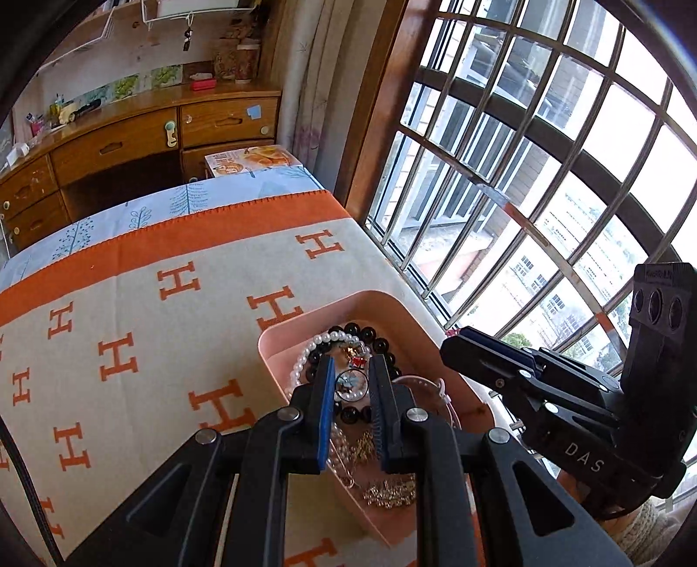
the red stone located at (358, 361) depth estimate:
232 mm
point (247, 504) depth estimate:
42 mm
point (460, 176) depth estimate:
565 mm
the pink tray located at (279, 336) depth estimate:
206 mm
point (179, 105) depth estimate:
536 mm
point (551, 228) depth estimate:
397 mm
